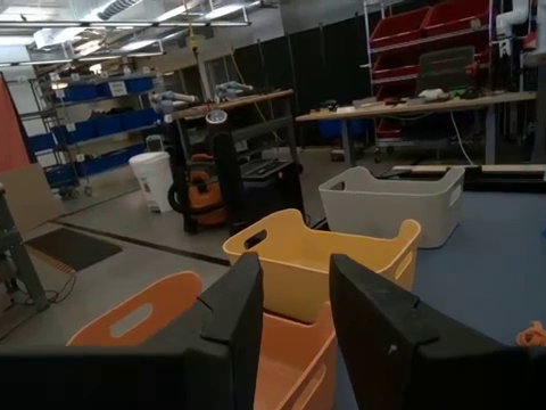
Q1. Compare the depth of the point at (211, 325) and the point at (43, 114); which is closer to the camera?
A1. The point at (211, 325)

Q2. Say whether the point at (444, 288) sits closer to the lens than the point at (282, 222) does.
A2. Yes

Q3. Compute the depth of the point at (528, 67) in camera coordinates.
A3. About 2.25 m

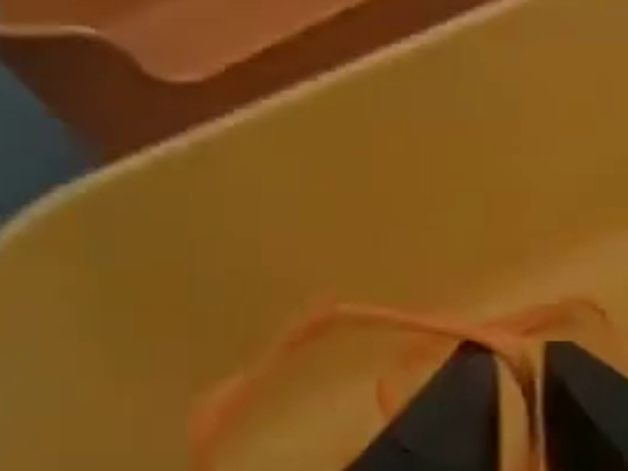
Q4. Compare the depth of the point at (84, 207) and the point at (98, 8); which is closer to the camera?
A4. The point at (84, 207)

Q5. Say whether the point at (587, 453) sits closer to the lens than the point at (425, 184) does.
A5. Yes

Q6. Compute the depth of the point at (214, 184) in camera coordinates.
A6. About 0.15 m

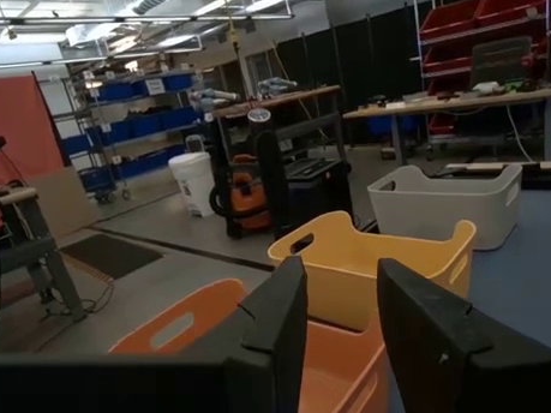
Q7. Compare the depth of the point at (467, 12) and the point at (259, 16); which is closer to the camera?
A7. The point at (467, 12)

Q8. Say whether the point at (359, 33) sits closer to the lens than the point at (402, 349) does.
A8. No

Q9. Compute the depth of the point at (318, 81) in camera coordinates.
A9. About 4.69 m

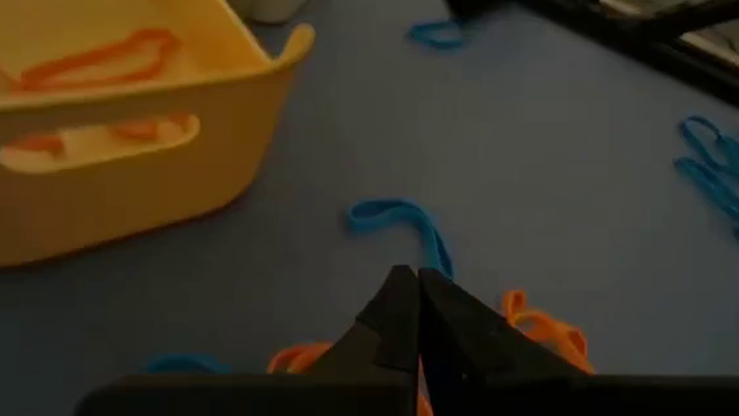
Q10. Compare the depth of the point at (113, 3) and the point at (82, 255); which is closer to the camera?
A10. The point at (82, 255)

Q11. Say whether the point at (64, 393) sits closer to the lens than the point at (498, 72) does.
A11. Yes

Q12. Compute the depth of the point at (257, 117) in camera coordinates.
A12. About 0.14 m

